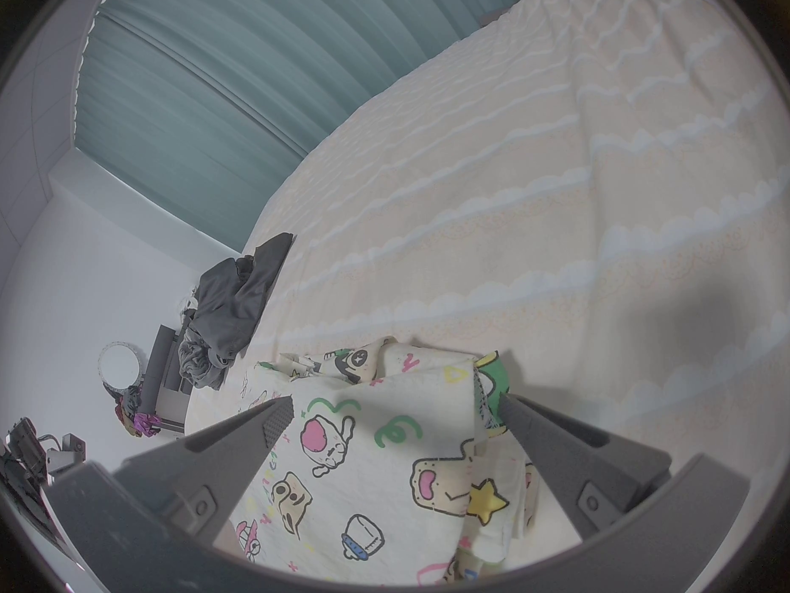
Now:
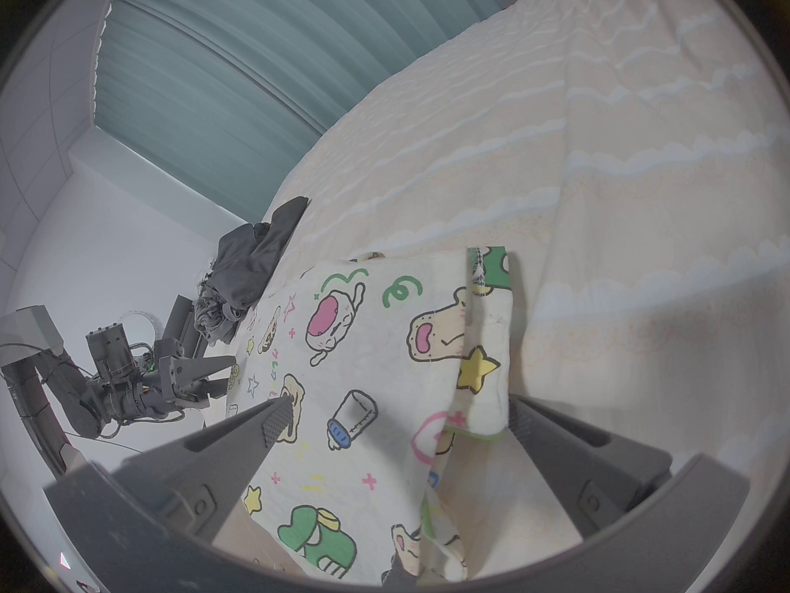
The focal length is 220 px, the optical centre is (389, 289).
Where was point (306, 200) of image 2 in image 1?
[291, 236]
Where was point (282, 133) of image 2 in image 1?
[262, 156]
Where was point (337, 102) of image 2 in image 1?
[318, 124]
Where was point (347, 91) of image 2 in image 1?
[327, 112]
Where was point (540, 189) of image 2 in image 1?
[571, 264]
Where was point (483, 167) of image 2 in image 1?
[501, 227]
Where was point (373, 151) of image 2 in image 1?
[363, 187]
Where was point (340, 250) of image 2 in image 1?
[336, 309]
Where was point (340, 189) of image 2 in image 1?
[329, 230]
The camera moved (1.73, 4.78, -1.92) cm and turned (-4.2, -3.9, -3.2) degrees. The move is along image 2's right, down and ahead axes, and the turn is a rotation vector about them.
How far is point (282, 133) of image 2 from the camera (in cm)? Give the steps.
In image 1: (262, 156)
Lens distortion: too large to triangulate
Estimated depth ~ 137.5 cm
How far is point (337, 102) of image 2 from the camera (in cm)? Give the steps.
In image 1: (318, 124)
Lens distortion: too large to triangulate
Estimated depth ~ 117.3 cm
